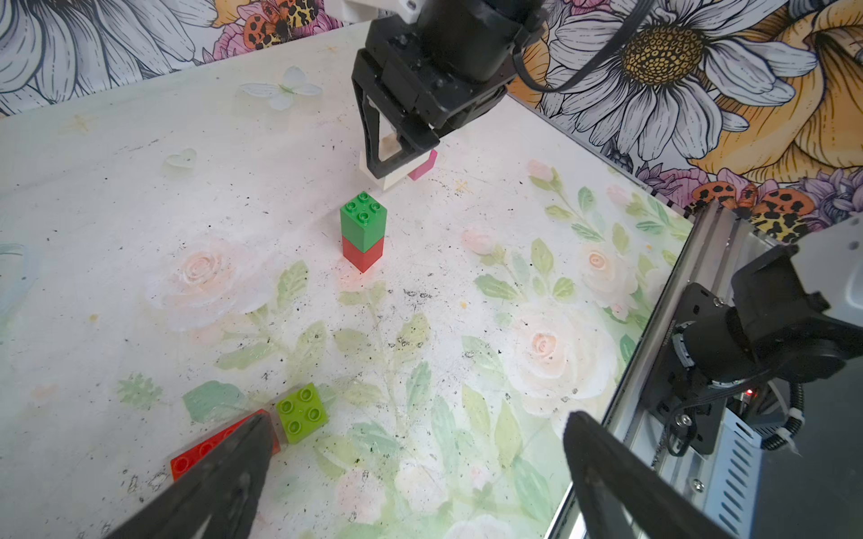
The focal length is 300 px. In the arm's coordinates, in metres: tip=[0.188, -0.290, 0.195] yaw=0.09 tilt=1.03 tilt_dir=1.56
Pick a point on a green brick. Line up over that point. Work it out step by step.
Green brick: at (364, 214)
Going straight down, the gripper lands at: (387, 450)
Gap right in the picture ≈ -0.036 m
Gap up in the picture ≈ 0.174 m
Picture right, in the arm's axes = (cos(yaw), sin(yaw)) = (cos(0.09), sin(0.09)) = (0.996, 0.090)
Picture up, in the arm's axes = (-sin(yaw), cos(yaw)) = (-0.090, 0.996)
Move = gap right × picture right + gap up × picture up = -0.036 × (0.996, 0.090) + 0.174 × (-0.090, 0.996) = (-0.052, 0.170) m
New position = tip + move = (0.188, -0.290) + (-0.052, 0.170) = (0.136, -0.120) m
Distance to move = √((-0.052)² + 0.170²) = 0.178 m
Lined up before the move (within 0.02 m)? 0.178 ≥ 0.02, so no
